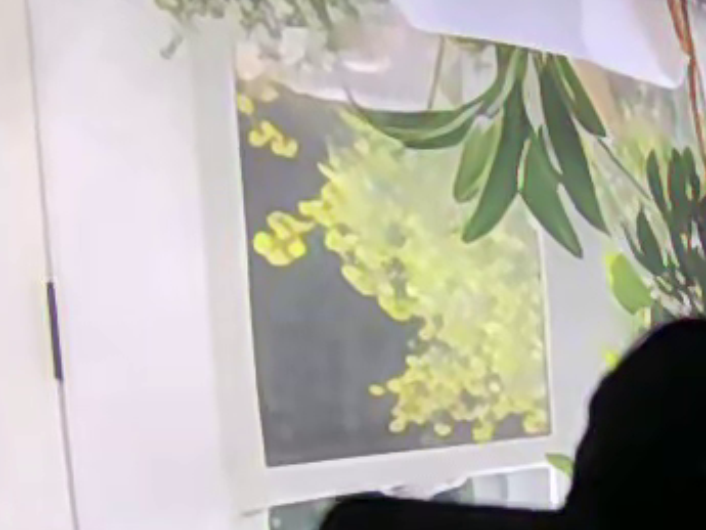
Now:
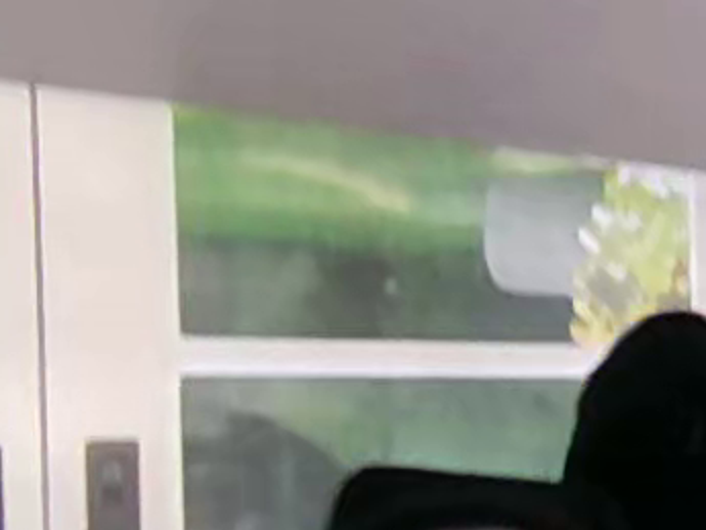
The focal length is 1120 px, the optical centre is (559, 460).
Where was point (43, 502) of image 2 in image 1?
out of view
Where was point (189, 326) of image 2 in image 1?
out of view
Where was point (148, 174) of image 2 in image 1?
out of view
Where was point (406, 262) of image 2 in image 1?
out of view
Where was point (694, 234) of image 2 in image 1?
out of view
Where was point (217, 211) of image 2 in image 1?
out of view
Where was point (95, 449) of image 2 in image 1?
out of view
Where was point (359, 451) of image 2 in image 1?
out of view
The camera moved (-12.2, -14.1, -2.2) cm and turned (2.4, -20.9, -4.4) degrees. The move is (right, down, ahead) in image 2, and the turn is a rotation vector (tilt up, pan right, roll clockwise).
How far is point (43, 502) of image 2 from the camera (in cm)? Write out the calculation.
Match in image 1: out of view, so can't triangulate
Depth ≈ 36.0 cm
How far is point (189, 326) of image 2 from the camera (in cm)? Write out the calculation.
Match in image 1: out of view, so can't triangulate
Depth ≈ 38.0 cm
